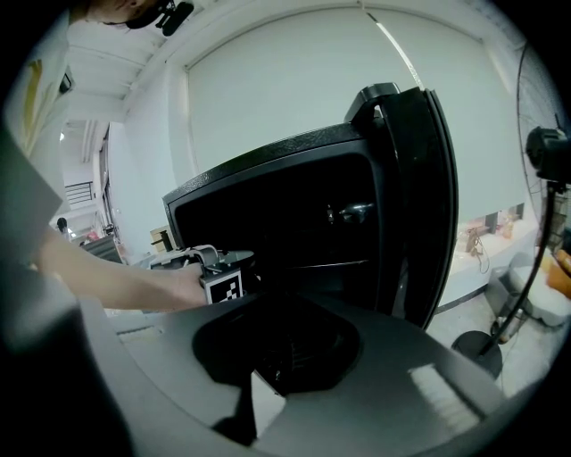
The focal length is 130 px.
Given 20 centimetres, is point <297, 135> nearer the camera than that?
yes
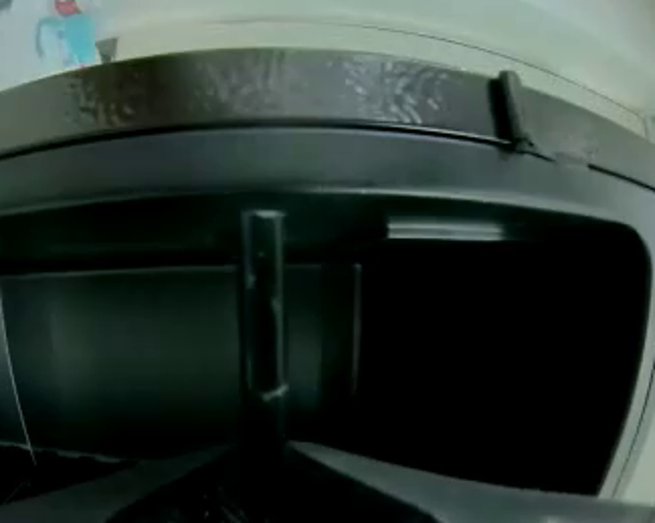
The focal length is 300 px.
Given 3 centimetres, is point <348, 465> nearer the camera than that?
no
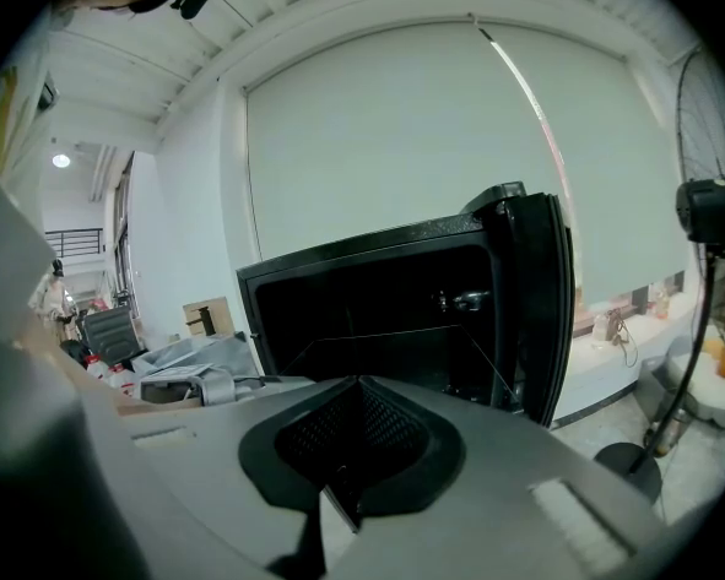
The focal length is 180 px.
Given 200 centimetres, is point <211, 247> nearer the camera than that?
yes
